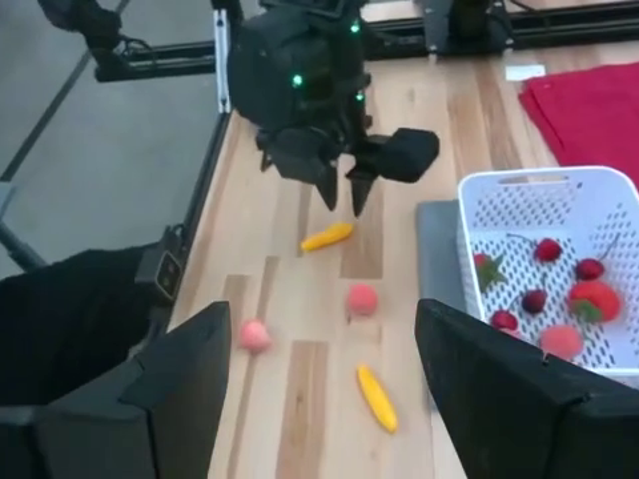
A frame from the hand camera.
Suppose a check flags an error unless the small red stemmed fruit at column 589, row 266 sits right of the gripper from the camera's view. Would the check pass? yes
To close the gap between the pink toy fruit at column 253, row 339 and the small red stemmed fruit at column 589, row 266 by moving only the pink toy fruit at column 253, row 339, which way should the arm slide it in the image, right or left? right
